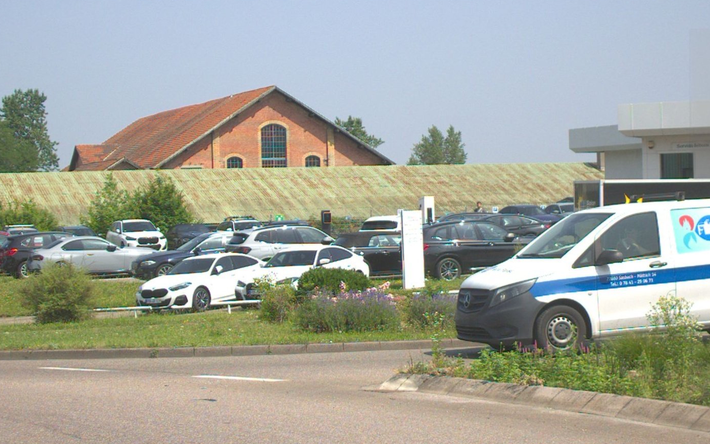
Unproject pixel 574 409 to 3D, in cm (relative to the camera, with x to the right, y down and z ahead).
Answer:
(192, 163, 1535)

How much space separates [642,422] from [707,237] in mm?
8012

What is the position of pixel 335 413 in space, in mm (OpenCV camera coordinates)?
(-167, 1629, 14998)

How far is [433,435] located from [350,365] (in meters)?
7.27

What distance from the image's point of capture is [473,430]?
13.6 metres

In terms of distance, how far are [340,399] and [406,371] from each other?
3167 mm

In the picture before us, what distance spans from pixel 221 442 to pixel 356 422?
165cm

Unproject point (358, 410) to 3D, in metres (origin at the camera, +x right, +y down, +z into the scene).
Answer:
(0.03, 1.63, 15.22)

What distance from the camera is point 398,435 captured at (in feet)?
43.4

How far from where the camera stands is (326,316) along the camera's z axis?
2605 centimetres

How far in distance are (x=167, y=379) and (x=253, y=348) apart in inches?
190

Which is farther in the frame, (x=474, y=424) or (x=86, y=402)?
(x=86, y=402)

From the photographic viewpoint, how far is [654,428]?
44.9 feet

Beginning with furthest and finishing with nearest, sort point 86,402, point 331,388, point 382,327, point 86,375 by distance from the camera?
point 382,327
point 86,375
point 331,388
point 86,402

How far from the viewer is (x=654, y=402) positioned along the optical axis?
14.6 m

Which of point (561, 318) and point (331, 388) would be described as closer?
point (331, 388)

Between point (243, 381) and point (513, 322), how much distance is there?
430cm

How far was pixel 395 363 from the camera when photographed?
2089cm

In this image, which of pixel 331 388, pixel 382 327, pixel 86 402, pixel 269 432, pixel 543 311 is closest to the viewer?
pixel 269 432

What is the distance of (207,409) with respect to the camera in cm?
1539

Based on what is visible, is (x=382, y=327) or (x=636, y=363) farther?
(x=382, y=327)

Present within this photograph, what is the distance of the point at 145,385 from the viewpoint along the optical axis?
1803 centimetres

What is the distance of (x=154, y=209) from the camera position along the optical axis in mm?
79478
